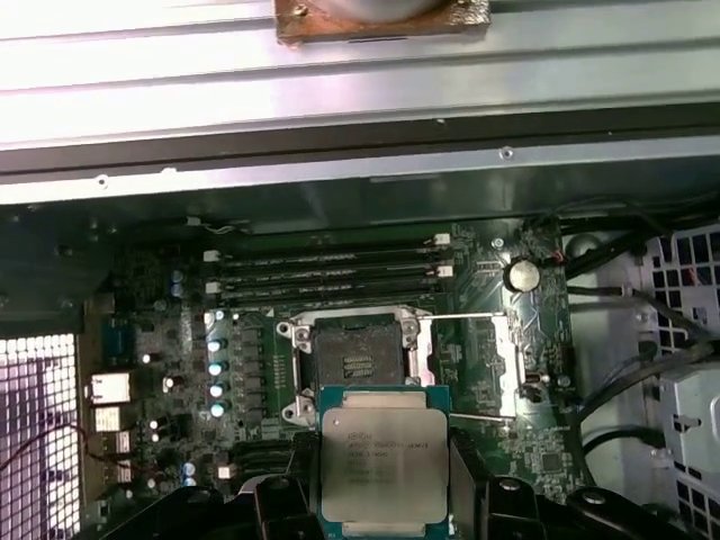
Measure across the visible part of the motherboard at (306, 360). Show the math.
Physical size ≈ 30.2 cm
Opposite edges: (102, 360), (573, 360)
Size in the image = 573 - 102 = 471 px
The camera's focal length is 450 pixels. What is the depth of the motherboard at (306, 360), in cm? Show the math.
Distance = focal length · physical size / size in the image = 450 · 30.2 / 471 = 28.9 cm
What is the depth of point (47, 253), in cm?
20.2
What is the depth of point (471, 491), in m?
0.12
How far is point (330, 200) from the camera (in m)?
0.23
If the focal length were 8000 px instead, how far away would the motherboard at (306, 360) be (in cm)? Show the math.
Distance = focal length · physical size / size in the image = 8000 · 30.2 / 471 = 513.0 cm
